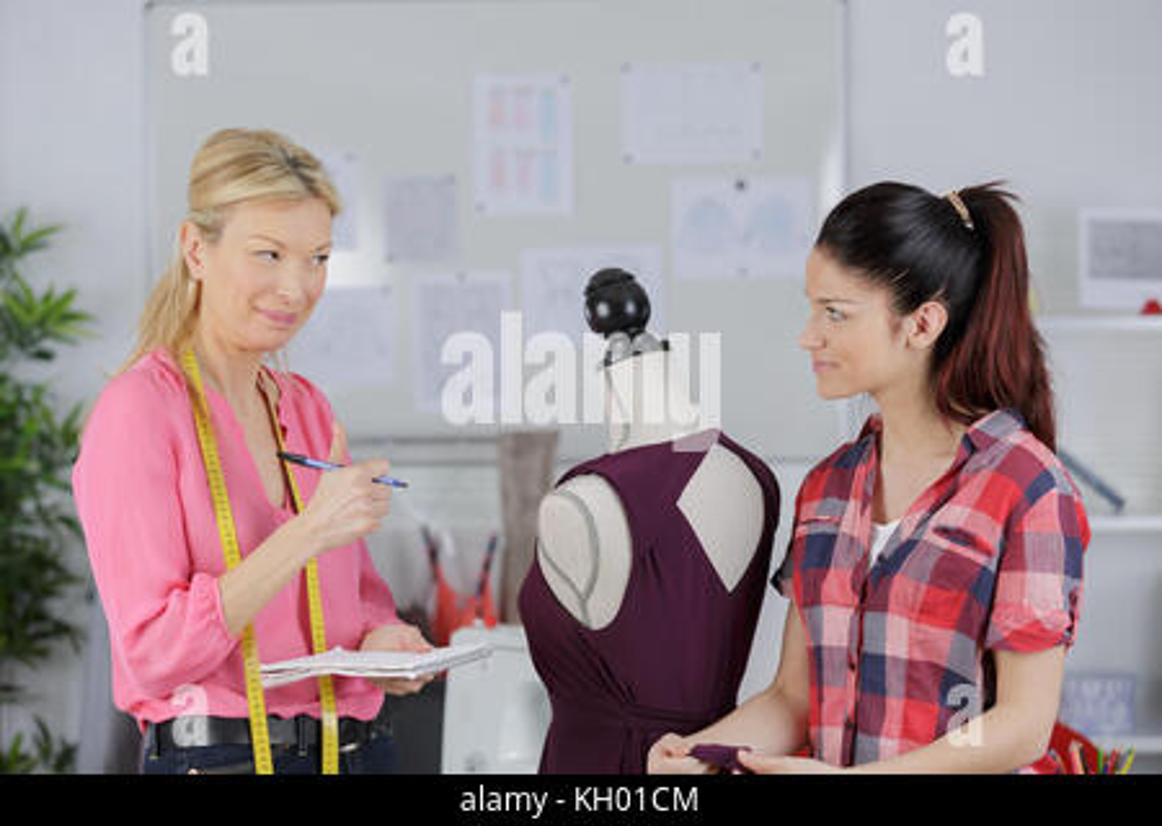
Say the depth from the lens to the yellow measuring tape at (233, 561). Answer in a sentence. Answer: As far as I can tell, the yellow measuring tape at (233, 561) is 6.5 ft from the camera.
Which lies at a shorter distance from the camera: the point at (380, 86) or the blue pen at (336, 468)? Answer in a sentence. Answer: Looking at the point at (380, 86) and the blue pen at (336, 468), the camera sits closer to the blue pen at (336, 468).
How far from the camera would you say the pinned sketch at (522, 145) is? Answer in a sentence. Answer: From the lens, the pinned sketch at (522, 145) is about 13.7 ft away.
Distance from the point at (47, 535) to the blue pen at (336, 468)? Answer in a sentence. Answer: The Euclidean distance from the blue pen at (336, 468) to the point at (47, 535) measures 7.9 ft.
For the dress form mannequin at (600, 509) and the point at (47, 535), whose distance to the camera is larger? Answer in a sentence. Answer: Between the dress form mannequin at (600, 509) and the point at (47, 535), the one lying at greater depth is the point at (47, 535).
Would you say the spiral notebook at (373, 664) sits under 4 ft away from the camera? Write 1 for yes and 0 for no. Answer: 0
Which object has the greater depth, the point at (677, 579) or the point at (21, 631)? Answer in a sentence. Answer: Ranking the point at (677, 579) and the point at (21, 631) by depth, the farther comes out as the point at (21, 631).
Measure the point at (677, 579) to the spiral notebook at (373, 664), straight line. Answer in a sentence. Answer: distance from the point at (677, 579) to the spiral notebook at (373, 664) is roughly 1.2 ft
